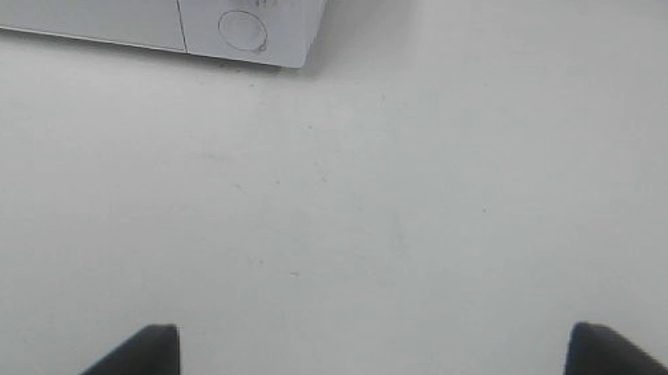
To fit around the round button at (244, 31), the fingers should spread 4 centimeters.
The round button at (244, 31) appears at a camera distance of 50 centimeters.
